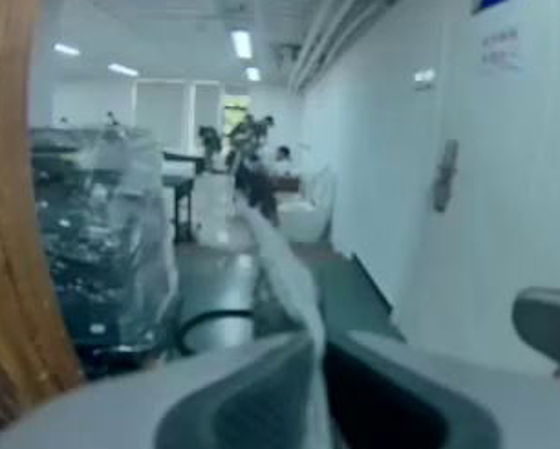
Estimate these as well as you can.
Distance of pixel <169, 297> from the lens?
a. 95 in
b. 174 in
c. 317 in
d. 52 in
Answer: d
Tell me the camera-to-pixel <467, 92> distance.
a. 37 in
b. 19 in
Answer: a
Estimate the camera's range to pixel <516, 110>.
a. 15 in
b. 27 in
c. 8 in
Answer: b
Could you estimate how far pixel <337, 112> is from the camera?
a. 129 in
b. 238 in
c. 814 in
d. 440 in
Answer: a
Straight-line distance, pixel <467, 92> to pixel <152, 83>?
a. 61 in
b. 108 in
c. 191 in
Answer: c
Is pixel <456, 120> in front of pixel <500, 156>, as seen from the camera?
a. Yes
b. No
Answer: b
